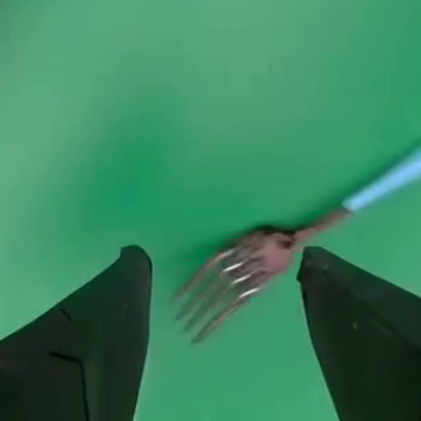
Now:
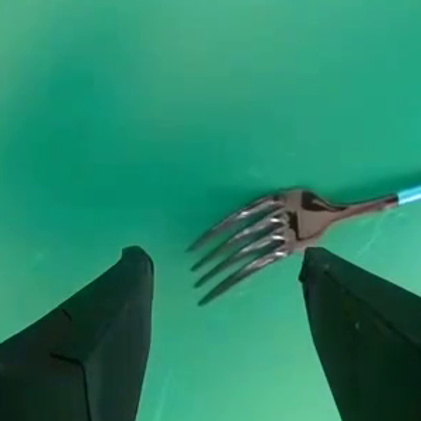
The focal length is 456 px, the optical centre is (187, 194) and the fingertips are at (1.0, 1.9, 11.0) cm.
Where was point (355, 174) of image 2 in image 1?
[305, 197]
